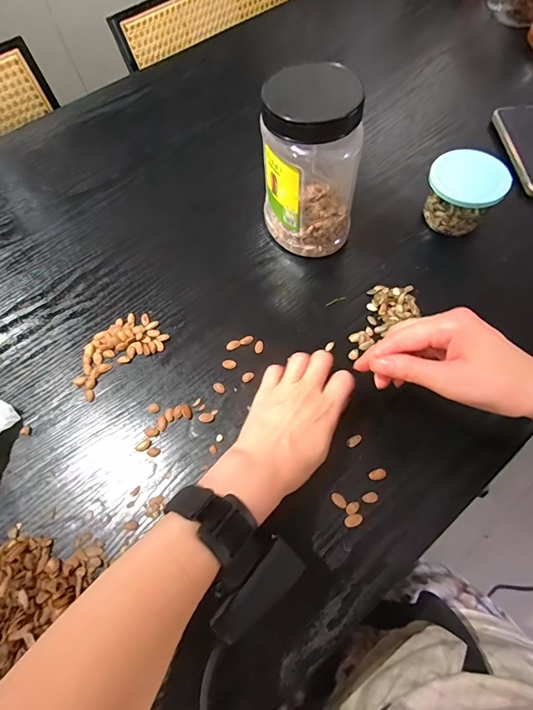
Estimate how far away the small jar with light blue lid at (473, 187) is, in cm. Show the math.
Endpoints: (427, 182), (513, 182)
Physical size ≈ 9.8 cm
Apparent size = 513 - 427 = 86 px
Focal length ≈ 390 px
Depth = focal length * physical size / apparent size = 390 * 9.8 / 86 = 44.4 cm
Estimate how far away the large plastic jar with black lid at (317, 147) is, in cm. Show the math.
Endpoints: (311, 63), (311, 258)
Physical size ≈ 20.7 cm
Apparent size = 258 - 63 = 195 px
Depth = focal length * physical size / apparent size = 390 * 20.7 / 195 = 41.4 cm
